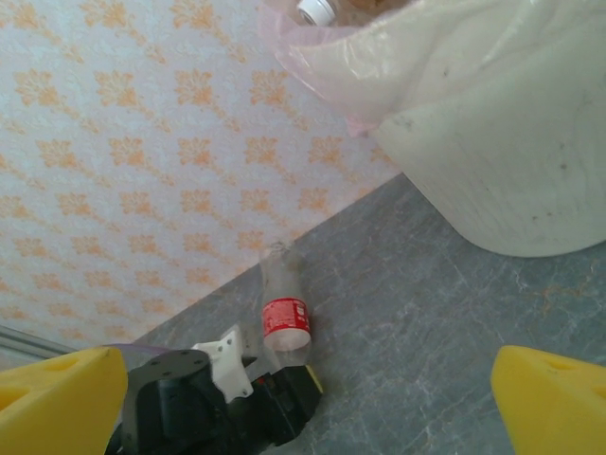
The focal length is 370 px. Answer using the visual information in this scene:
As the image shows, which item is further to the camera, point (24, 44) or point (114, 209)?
point (114, 209)

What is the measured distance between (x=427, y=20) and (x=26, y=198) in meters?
0.62

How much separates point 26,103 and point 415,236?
523 mm

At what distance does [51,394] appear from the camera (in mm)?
68

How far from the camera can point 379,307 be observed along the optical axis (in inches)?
18.12

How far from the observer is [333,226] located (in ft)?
1.96

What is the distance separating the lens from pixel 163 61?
0.44 metres

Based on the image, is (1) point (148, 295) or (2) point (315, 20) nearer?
(2) point (315, 20)

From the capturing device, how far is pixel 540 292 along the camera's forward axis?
0.35 m

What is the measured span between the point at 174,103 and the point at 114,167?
0.14 m

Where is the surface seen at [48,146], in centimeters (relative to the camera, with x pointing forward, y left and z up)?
(50.4, 35.5, 10.7)

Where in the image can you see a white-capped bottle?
(317, 9)

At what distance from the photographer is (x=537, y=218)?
31.1cm

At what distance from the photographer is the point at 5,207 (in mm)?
569

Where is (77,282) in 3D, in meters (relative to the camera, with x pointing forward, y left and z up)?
(0.703, 0.440, -0.110)

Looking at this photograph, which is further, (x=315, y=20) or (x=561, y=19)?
(x=315, y=20)

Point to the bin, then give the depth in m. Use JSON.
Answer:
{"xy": [511, 142], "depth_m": 0.242}

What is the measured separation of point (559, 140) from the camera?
0.24 m

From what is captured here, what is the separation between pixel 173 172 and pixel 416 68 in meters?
0.44
